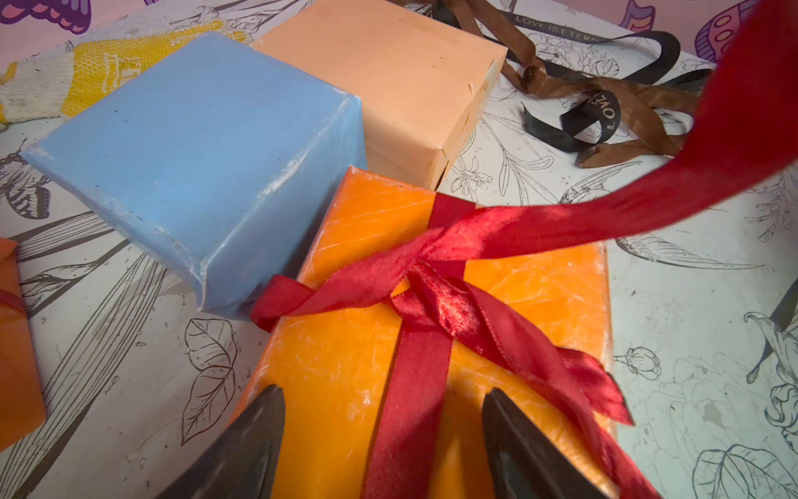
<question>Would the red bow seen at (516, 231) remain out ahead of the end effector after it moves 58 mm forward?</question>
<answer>no</answer>
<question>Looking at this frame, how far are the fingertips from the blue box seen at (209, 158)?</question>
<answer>5.4 in in a straight line.</answer>
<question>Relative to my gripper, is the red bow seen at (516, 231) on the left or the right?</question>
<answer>Right for the red bow seen at (516, 231).</answer>
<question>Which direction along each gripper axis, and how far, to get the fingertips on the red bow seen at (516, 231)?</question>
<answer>Move the gripper 1.9 in to the right, 1.8 in up and 1.2 in forward.</answer>
